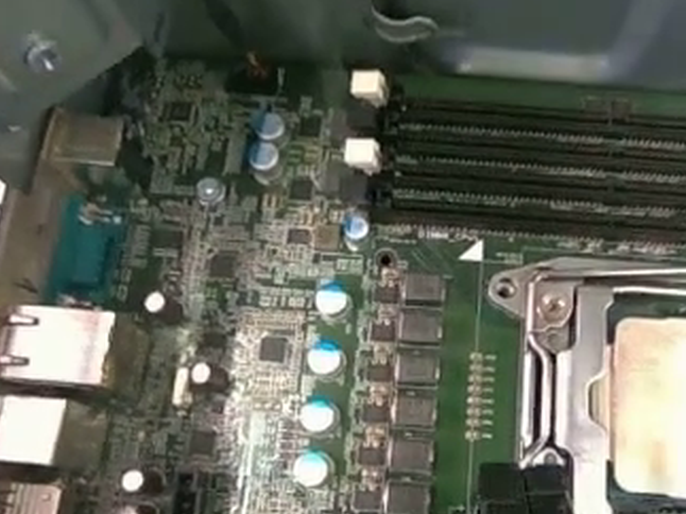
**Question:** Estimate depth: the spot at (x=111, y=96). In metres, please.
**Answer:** 0.246 m or so.

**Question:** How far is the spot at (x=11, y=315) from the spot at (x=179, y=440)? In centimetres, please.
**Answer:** Around 5.0 cm, point to point.

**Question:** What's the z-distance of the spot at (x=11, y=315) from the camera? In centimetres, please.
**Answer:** 20.2 cm.

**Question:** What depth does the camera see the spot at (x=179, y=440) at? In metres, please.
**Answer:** Somewhere near 0.220 m.

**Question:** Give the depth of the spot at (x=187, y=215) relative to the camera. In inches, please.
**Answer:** The spot at (x=187, y=215) sits about 9.3 in away.

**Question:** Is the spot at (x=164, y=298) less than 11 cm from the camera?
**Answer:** No

